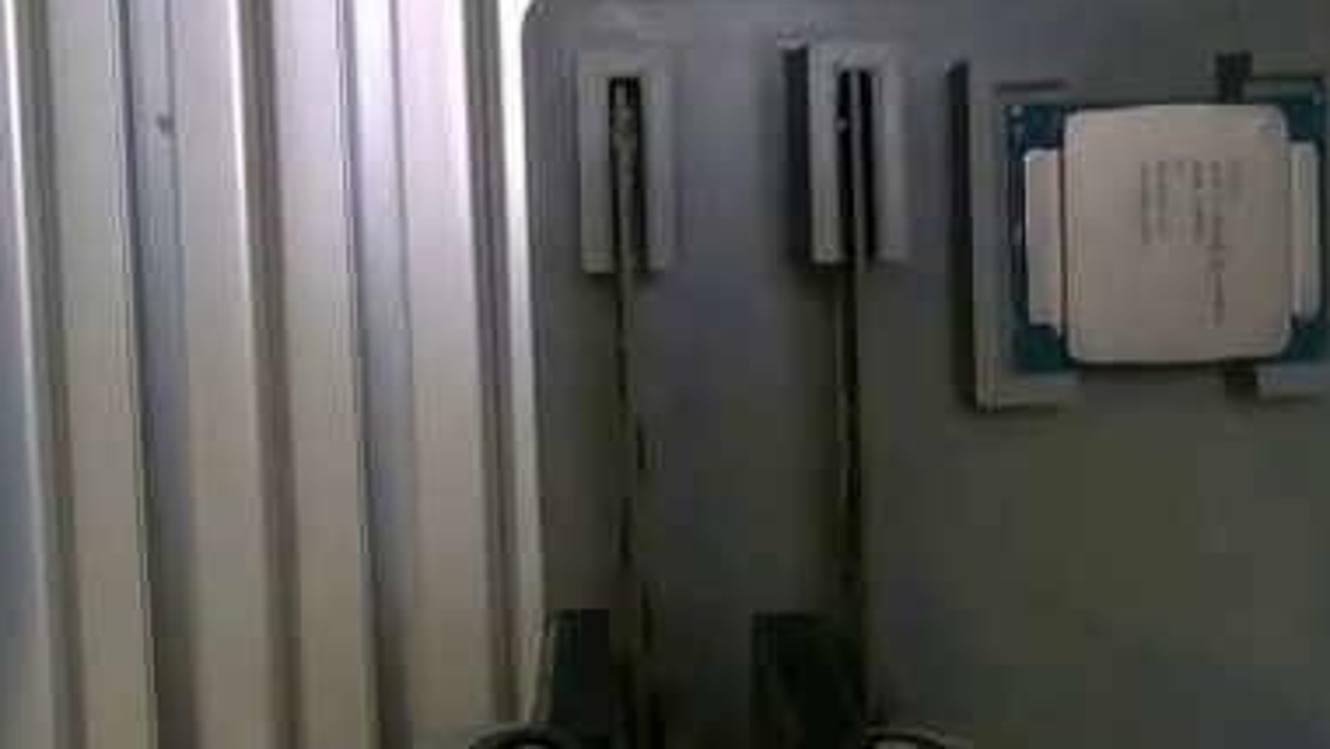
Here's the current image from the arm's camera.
Operator: More than 2 cm wide: is that true of the square silver processor? Answer yes or no.
Robot: yes
